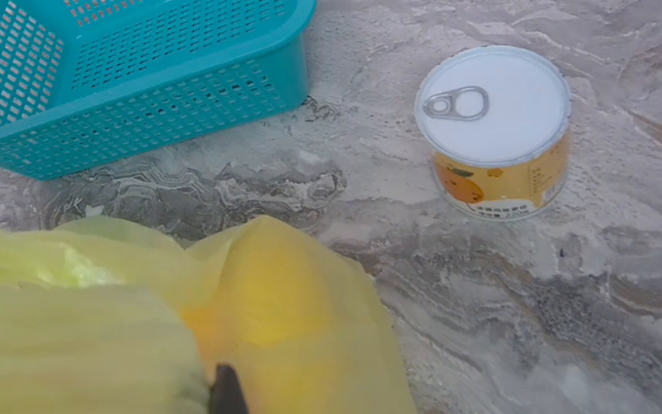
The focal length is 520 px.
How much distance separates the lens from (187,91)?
14.19 inches

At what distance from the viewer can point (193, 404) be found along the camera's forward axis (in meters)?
0.086

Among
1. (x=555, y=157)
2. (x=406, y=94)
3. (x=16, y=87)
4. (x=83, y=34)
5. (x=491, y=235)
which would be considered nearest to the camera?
(x=555, y=157)

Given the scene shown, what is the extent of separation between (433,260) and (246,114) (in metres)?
0.169

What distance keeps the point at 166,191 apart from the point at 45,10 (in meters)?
0.288

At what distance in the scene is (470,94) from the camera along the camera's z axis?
31.6cm

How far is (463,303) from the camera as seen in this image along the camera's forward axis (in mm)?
332

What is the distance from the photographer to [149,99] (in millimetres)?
362

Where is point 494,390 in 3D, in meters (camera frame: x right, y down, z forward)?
(0.076, 0.081, 0.312)

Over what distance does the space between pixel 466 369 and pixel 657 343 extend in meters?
0.084

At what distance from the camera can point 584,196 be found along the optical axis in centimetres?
34.1

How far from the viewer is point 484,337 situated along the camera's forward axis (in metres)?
0.323

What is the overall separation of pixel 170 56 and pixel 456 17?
0.870ft

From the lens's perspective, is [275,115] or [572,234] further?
[275,115]

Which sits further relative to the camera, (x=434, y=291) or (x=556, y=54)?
(x=556, y=54)

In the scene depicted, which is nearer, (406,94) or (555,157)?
(555,157)

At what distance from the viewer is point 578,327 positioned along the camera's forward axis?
0.315 m

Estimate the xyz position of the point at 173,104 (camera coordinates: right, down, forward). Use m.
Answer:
(-0.118, -0.071, 0.375)

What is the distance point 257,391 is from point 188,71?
0.223 meters

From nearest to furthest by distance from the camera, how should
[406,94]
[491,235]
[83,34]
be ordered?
1. [491,235]
2. [406,94]
3. [83,34]

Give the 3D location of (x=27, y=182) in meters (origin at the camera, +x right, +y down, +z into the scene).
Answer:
(-0.303, -0.018, 0.479)

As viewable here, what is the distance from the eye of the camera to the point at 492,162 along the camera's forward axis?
0.974 ft

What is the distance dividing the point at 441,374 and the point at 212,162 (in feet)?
0.708
